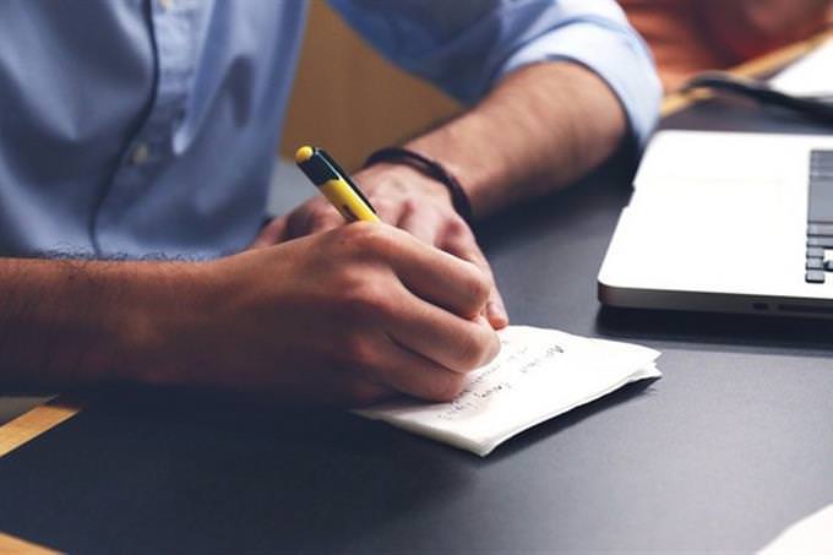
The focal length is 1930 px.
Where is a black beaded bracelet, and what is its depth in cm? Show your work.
Location: (428, 172)
Edges: (381, 148), (471, 203)
Size in pixels = sqrt((471 - 381)^2 + (203 - 148)^2) = 105 px
Real size ≈ 5.8 cm
Depth = focal length * real size / size in pixels = 1930 * 5.8 / 105 = 106.6 cm
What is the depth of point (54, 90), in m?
1.083
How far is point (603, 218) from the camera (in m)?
1.069
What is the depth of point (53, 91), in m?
1.083
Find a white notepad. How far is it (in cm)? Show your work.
Location: (523, 387)
Edges: (357, 412), (655, 351)
Size in pixels = sqrt((655 - 357)^2 + (412 - 351)^2) = 304 px
Real size ≈ 13.3 cm
Depth = focal length * real size / size in pixels = 1930 * 13.3 / 304 = 84.4 cm
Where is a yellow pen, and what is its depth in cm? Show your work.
Location: (335, 184)
Edges: (299, 148), (370, 221)
Size in pixels = sqrt((370 - 299)^2 + (221 - 148)^2) = 102 px
Real size ≈ 4.5 cm
Depth = focal length * real size / size in pixels = 1930 * 4.5 / 102 = 85.1 cm
